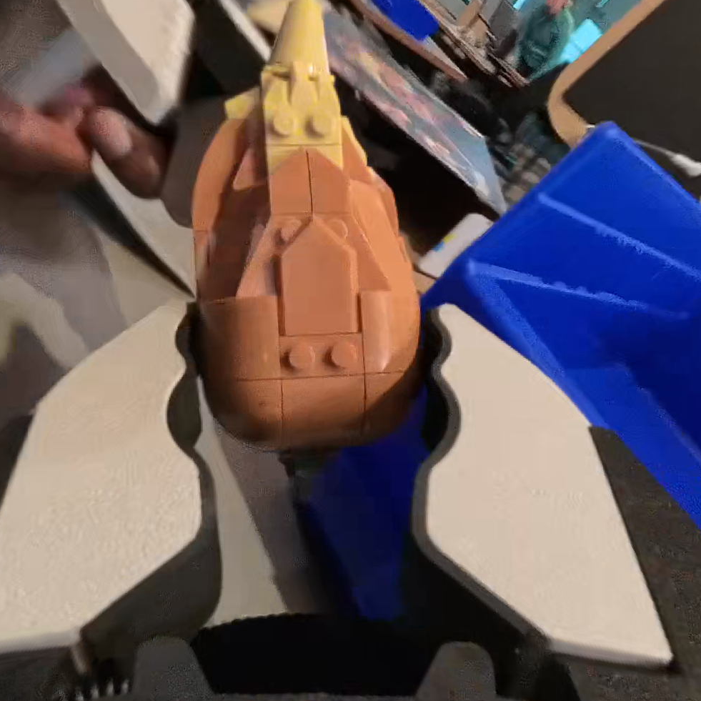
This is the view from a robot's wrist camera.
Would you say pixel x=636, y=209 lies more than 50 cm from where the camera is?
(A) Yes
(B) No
(B) No
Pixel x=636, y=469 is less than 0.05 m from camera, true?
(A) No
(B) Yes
(A) No
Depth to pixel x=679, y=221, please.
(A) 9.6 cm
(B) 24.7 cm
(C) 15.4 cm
(B) 24.7 cm
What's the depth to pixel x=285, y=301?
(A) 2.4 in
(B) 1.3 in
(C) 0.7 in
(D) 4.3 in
(D) 4.3 in
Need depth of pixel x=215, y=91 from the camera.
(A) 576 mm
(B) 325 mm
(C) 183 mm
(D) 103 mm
(C) 183 mm
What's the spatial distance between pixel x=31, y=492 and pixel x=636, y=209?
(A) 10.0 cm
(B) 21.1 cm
(B) 21.1 cm
